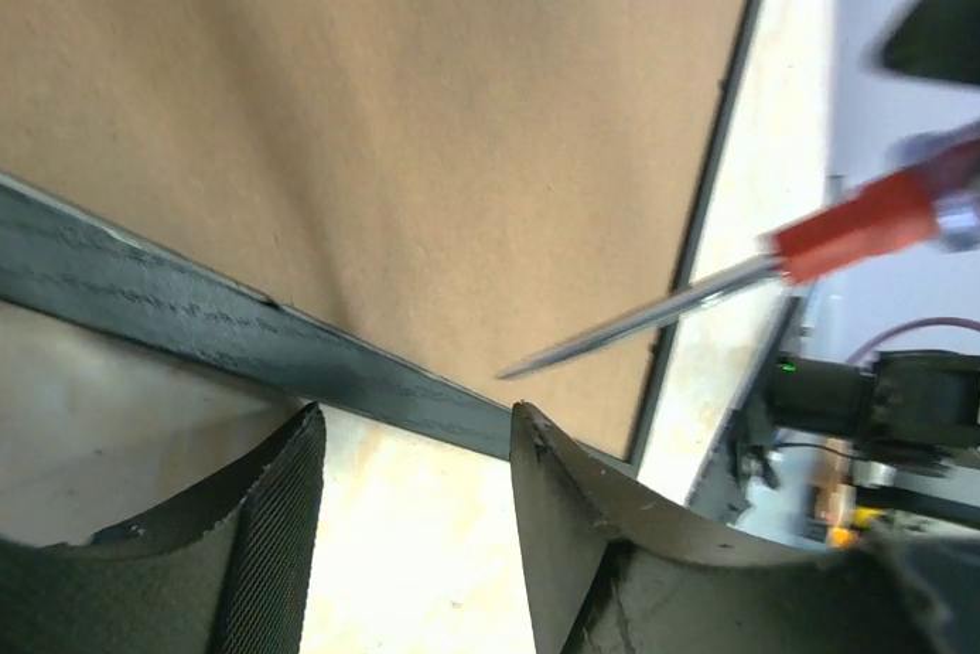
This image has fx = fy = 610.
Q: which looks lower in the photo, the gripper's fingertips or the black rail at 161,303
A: The gripper's fingertips.
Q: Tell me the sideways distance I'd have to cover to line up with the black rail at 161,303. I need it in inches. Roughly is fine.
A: 2 in left.
